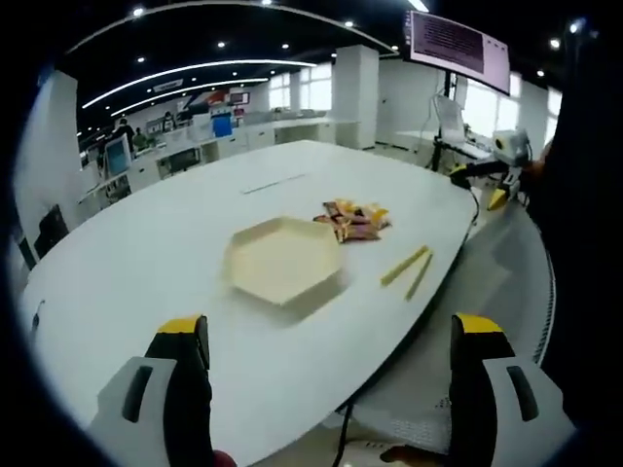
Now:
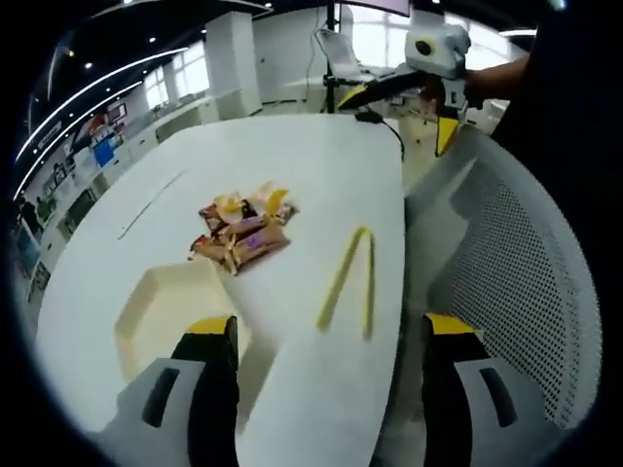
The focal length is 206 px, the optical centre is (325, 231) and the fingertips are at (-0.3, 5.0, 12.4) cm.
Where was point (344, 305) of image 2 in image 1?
[401, 278]
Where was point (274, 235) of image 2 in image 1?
[373, 232]
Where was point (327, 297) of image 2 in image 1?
[393, 270]
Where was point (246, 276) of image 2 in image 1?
[347, 246]
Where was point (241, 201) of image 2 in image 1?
[356, 207]
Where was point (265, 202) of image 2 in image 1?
[373, 212]
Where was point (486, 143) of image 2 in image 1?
[521, 214]
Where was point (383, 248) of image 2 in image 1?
[436, 262]
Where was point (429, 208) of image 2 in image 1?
[476, 253]
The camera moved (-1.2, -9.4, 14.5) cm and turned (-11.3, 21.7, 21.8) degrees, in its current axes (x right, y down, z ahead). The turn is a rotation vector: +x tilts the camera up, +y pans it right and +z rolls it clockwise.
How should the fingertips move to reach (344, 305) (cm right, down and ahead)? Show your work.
Match in image 1: (401, 278)
Lens distortion: small
Corrected for the turn = (401, 278) rotated by (11.3, -21.7, -21.8) degrees = (324, 221)
Shift in y = 221 − 305 = -84 px
Pixels from centre = 221 − 231 = -10 px
Depth = (focal length × move down − pixels from centre × move ahead) ÷ shift = (206 × (-9.4) − (-10) × 14.5) ÷ (-84) = (-1936.4 − (-145)) ÷ (-84) = -1791.4 ÷ (-84) = 21.3 cm
Right of the camera ≈ 2.0 cm
Down from the camera ≈ 8.1 cm
From the fingertips = (right, down, depth) − fingertips = (2.0, 8.1, 21.3) − (-0.3, 5.0, 12.4) = (2.3, 3.1, 8.9) cm
Between the fingers? no
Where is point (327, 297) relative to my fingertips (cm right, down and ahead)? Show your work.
Match in image 1: (393, 270)
Lens distortion: small
Corrected for the turn = (393, 270) rotated by (11.3, -21.7, -21.8) degrees = (315, 217)
Shift in y = 217 − 297 = -80 px
Pixels from centre = 217 − 231 = -14 px
Depth = (focal length × move down − pixels from centre × move ahead) ÷ shift = (206 × (-9.4) − (-14) × 14.5) ÷ (-80) = (-1936.4 − (-203)) ÷ (-80) = -1733.4 ÷ (-80) = 21.7 cm
Right of the camera ≈ 0.2 cm
Down from the camera ≈ 7.3 cm
From the fingertips = (right, down, depth) − fingertips = (0.2, 7.3, 21.7) − (-0.3, 5.0, 12.4) = (0.5, 2.3, 9.3) cm
Between the fingers? no
